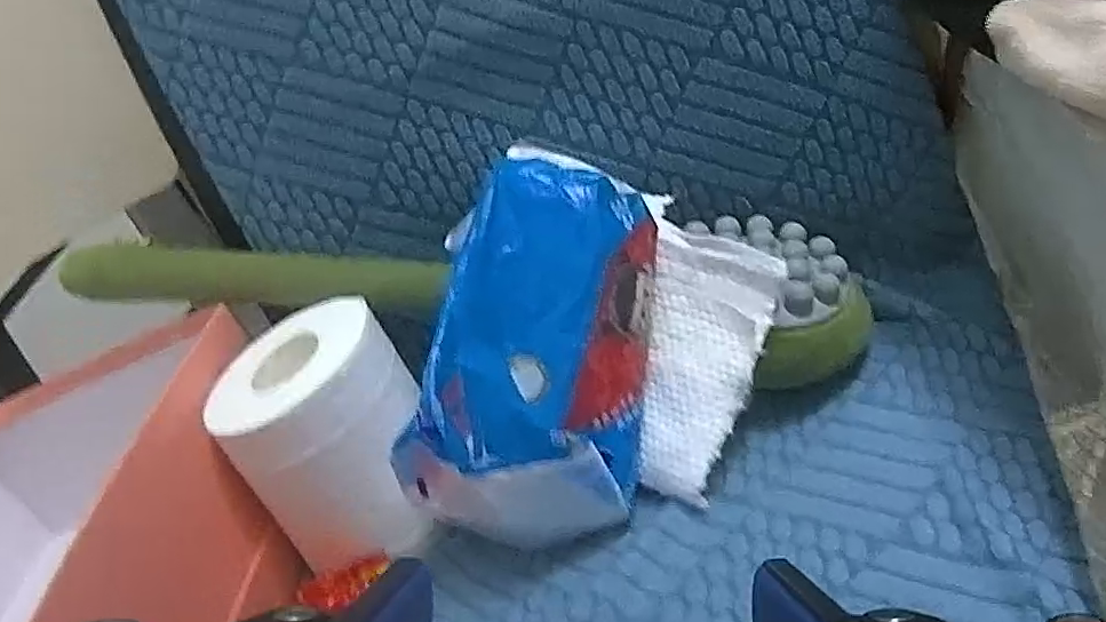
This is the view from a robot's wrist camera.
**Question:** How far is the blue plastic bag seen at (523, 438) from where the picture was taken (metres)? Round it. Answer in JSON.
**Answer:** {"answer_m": 0.31}

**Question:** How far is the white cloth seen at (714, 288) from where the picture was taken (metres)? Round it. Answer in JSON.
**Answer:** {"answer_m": 0.34}

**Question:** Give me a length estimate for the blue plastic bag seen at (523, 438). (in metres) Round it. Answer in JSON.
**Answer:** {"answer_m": 0.15}

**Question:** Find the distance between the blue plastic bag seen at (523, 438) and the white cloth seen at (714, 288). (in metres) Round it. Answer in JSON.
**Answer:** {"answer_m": 0.10}

